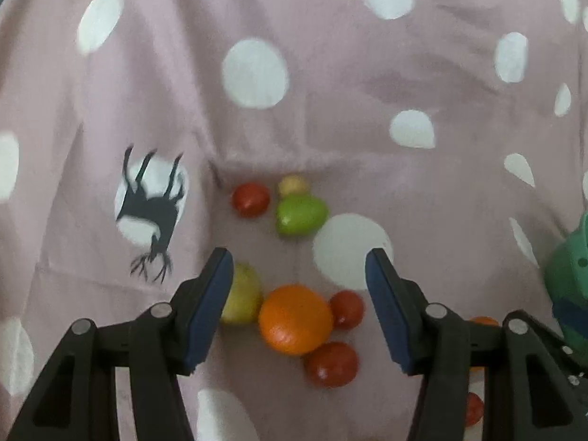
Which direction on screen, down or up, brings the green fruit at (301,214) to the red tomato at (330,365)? down
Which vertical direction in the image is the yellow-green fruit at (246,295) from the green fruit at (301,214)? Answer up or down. down
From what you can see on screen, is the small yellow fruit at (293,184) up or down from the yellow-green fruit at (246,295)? up
